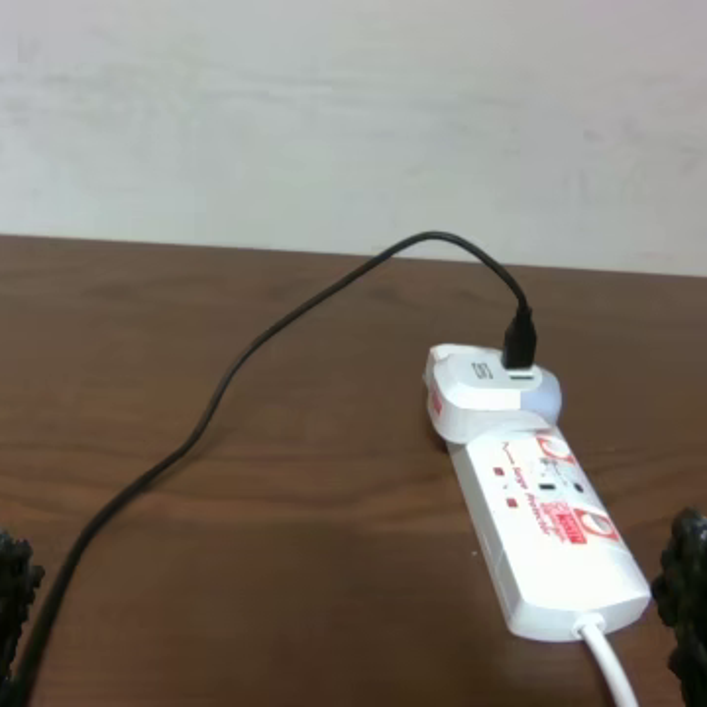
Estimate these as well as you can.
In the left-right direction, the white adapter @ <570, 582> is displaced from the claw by 104 mm right.
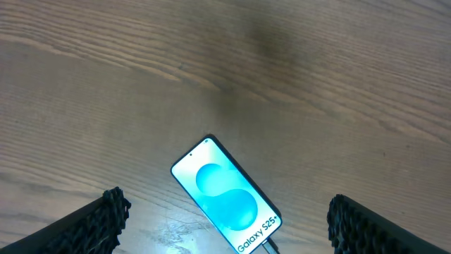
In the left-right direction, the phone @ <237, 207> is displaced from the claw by 14 mm right.
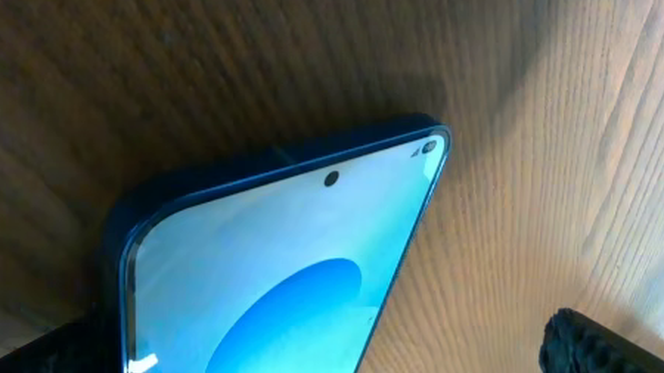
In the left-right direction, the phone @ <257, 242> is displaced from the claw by 13 mm left.
